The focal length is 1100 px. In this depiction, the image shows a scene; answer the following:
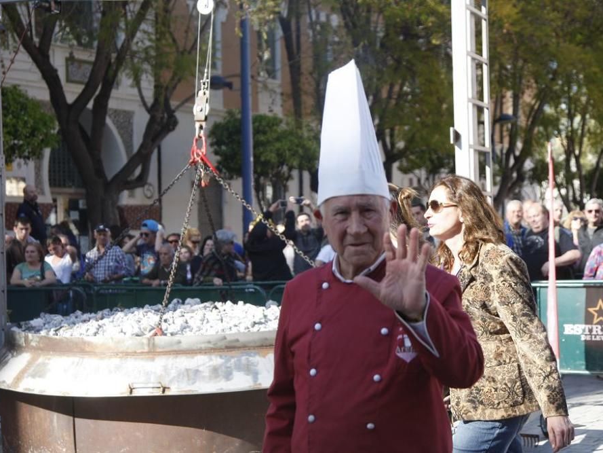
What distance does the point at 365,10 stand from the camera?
2631 cm

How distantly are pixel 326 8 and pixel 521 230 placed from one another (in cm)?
1651

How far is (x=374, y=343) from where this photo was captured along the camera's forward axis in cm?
292

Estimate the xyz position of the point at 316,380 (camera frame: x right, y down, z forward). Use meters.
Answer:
(0.04, 0.42, 3.00)

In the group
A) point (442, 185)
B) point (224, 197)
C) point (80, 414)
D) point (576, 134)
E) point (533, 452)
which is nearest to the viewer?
point (442, 185)

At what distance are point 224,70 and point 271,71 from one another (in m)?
1.40

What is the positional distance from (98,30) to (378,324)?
1886 cm

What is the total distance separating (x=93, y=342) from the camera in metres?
5.53

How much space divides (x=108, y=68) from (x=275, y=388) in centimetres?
1798

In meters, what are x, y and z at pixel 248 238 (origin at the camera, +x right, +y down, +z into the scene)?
(-0.66, 0.14, 13.66)

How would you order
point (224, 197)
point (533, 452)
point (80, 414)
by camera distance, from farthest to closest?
point (224, 197), point (533, 452), point (80, 414)

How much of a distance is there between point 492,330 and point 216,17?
73.1ft

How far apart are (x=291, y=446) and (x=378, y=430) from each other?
0.32m

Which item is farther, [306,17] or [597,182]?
[597,182]

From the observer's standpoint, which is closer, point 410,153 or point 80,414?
point 80,414

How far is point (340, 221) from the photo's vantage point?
2972mm

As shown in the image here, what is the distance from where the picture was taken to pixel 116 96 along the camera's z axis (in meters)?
27.0

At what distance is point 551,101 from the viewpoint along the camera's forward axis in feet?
107

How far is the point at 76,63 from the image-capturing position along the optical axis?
24978 millimetres

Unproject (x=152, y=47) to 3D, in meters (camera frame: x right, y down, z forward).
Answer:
(-2.70, -3.24, 20.03)

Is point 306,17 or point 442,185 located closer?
point 442,185

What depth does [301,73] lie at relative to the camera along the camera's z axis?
1101 inches

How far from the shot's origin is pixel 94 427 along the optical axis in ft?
18.0
